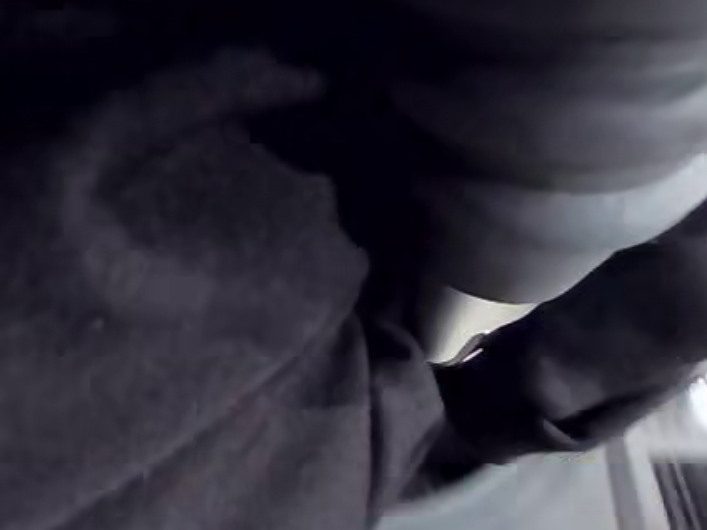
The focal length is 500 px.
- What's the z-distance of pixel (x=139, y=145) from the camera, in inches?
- Roughly 2.6 in
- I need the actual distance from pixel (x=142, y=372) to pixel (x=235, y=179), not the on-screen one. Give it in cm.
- Roughly 3.0 cm
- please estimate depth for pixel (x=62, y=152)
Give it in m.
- Roughly 0.061 m
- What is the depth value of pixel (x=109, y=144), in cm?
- Roughly 6.4 cm
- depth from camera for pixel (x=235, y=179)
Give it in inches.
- Roughly 2.8 in
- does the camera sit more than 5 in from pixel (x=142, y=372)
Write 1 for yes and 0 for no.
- 0
